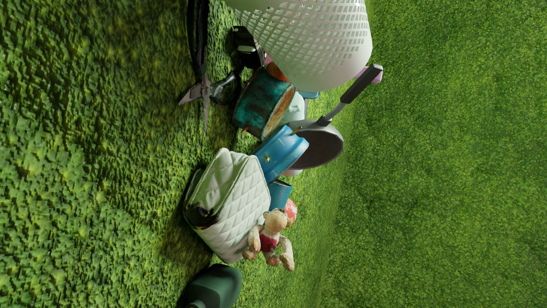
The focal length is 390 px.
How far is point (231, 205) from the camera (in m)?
0.59
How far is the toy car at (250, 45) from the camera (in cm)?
63.7
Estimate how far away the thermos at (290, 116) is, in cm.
93.7
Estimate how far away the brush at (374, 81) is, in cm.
73.0
